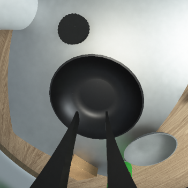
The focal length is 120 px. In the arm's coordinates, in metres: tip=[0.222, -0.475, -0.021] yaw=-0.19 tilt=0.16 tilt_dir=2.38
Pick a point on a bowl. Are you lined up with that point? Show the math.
Bowl: pixel (96, 95)
Where the gripper would land: (100, 93)
Offset right in the image ~ -0.006 m
Offset up in the image ~ -0.004 m
Image right, in the arm's axes = (cos(yaw), sin(yaw)) = (cos(-0.19), sin(-0.19)) = (0.982, -0.189)
Image up, in the arm's axes = (-sin(yaw), cos(yaw)) = (0.189, 0.982)
Move = offset right * image right + offset up * image up = -0.006 * (0.982, -0.189) + (-0.004) * (0.189, 0.982) = (-0.007, -0.003) m
New position = tip + move = (0.222, -0.475) + (-0.007, -0.003) = (0.215, -0.478) m
Length of the move = sqrt((-0.007)**2 + (-0.003)**2) = 0.008 m
Lined up (within 0.02 m)? 0.008 < 0.02, so yes
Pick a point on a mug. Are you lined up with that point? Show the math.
Mug: pixel (4, 6)
Where the gripper would land: (100, 93)
Offset right in the image ~ -0.128 m
Offset up in the image ~ 0.164 m
Image right, in the arm's axes = (cos(yaw), sin(yaw)) = (cos(-0.19), sin(-0.19)) = (0.982, -0.189)
Image up, in the arm's axes = (-sin(yaw), cos(yaw)) = (0.189, 0.982)
Move = offset right * image right + offset up * image up = -0.128 * (0.982, -0.189) + 0.164 * (0.189, 0.982) = (-0.095, 0.185) m
New position = tip + move = (0.222, -0.475) + (-0.095, 0.185) = (0.127, -0.290) m
Length of the move = sqrt((-0.095)**2 + 0.185**2) = 0.208 m
Lined up (within 0.02 m)? 0.208 >= 0.02, so no
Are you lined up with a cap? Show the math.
Cap: pixel (73, 29)
Where the gripper would land: (100, 93)
Offset right in the image ~ -0.038 m
Offset up in the image ~ 0.115 m
Image right, in the arm's axes = (cos(yaw), sin(yaw)) = (cos(-0.19), sin(-0.19)) = (0.982, -0.189)
Image up, in the arm's axes = (-sin(yaw), cos(yaw)) = (0.189, 0.982)
Move = offset right * image right + offset up * image up = -0.038 * (0.982, -0.189) + 0.115 * (0.189, 0.982) = (-0.016, 0.120) m
New position = tip + move = (0.222, -0.475) + (-0.016, 0.120) = (0.206, -0.355) m
Length of the move = sqrt((-0.016)**2 + 0.120**2) = 0.121 m
Lined up (within 0.02 m)? 0.121 >= 0.02, so no
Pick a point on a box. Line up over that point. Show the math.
Box: pixel (81, 169)
Where the gripper would land: (100, 93)
Offset right in the image ~ -0.058 m
Offset up in the image ~ -0.240 m
Image right, in the arm's axes = (cos(yaw), sin(yaw)) = (cos(-0.19), sin(-0.19)) = (0.982, -0.189)
Image up, in the arm's axes = (-sin(yaw), cos(yaw)) = (0.189, 0.982)
Move = offset right * image right + offset up * image up = -0.058 * (0.982, -0.189) + (-0.240) * (0.189, 0.982) = (-0.102, -0.225) m
New position = tip + move = (0.222, -0.475) + (-0.102, -0.225) = (0.120, -0.700) m
Length of the move = sqrt((-0.102)**2 + (-0.225)**2) = 0.247 m
Lined up already (within 0.02 m)? 0.247 >= 0.02, so no
